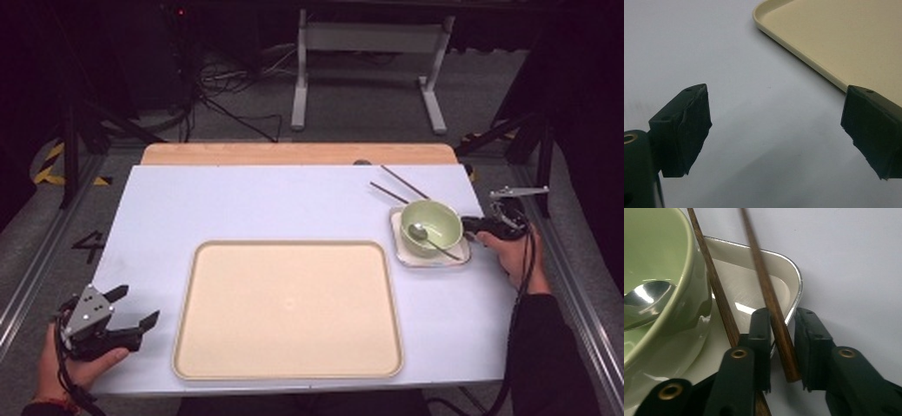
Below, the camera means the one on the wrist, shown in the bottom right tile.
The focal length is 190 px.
I need to know if the green bowl at pixel [687, 295] is closer than 0.036m to the camera.
No
Range to the metal spoon at pixel [639, 300]? Measure in m.
Along the camera's viewing axis, the metal spoon at pixel [639, 300] is 0.133m out.
Who's closer to the camera, the spot at pixel [797, 398] or the spot at pixel [688, 328]?
Between the spot at pixel [797, 398] and the spot at pixel [688, 328], the one that comes first in depth is the spot at pixel [688, 328].
